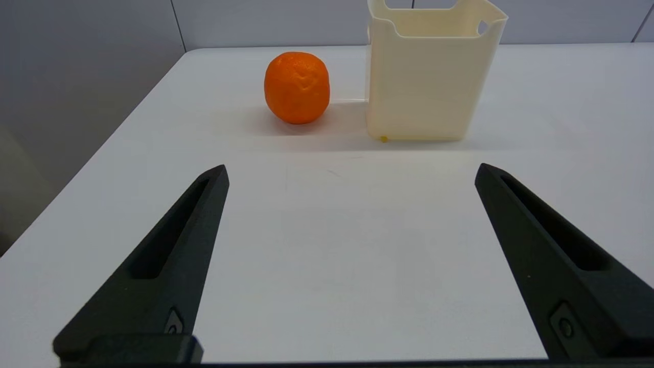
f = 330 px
Determine whether pixel column 220, row 182 or pixel column 57, row 32 is closer to the camera.
pixel column 220, row 182
I want to know how far pixel column 409, row 146 is from the camera. In millimetres, please. Number only.
349
Say the depth of pixel column 201, row 222. In millimetres, please. Number only.
92
Estimate how far from the lens pixel column 60, row 247 is. In millimetres, please. Number only.
253
Which of pixel column 110, row 315 or pixel column 590, row 193 is the shorter distance from the camera?
pixel column 110, row 315
